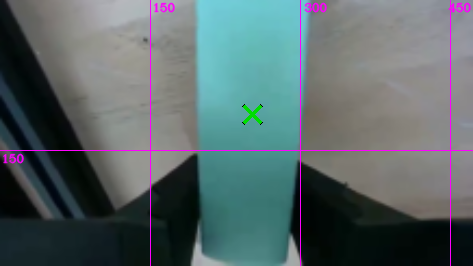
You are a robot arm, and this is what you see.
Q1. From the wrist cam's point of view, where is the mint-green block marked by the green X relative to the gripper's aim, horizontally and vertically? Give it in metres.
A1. 0.001m to the right, 0.030m up

